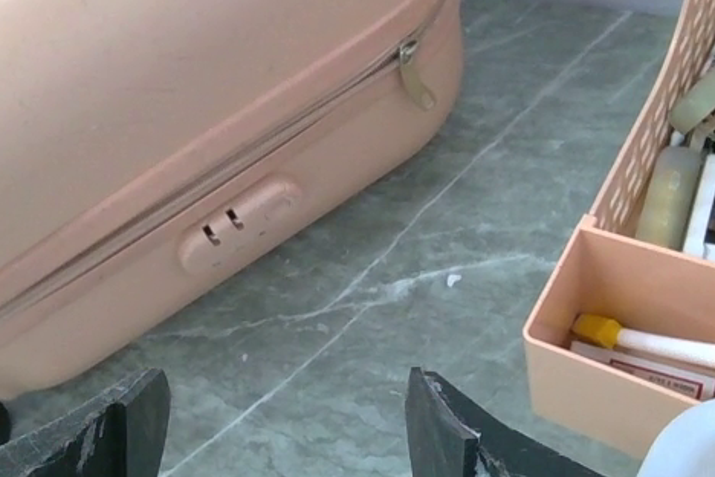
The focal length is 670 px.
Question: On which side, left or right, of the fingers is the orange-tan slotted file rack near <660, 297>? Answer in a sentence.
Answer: To center on the orange-tan slotted file rack near <660, 297>, the arm must translate right.

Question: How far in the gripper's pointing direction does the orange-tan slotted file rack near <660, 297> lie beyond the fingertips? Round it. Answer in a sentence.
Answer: Ignoring sideways offset, the orange-tan slotted file rack near <660, 297> is ahead of the fingertips along the gripper's axis by 12 cm.

